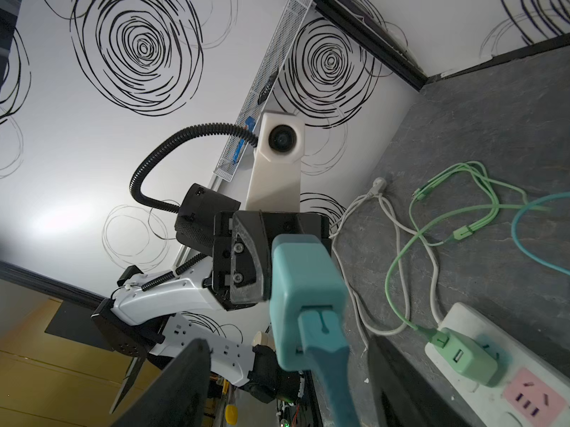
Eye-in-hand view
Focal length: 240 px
Say the plug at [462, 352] is blown rightward. Does it drift toward the middle or the edge of the image?
The edge
From the camera's view, which way should the gripper move to reach the white power strip: right or left?
Right
